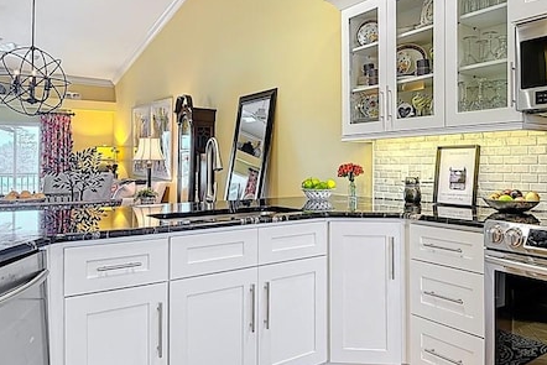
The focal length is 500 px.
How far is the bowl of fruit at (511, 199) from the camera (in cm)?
246.5
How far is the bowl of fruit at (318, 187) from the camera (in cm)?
313.3
